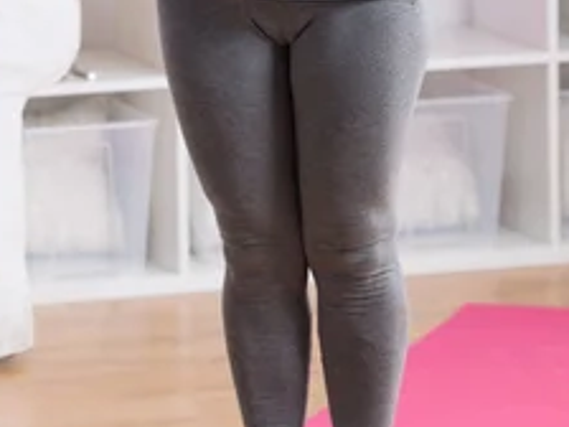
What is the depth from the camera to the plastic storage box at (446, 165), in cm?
680.4
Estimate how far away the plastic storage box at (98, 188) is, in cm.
650.3
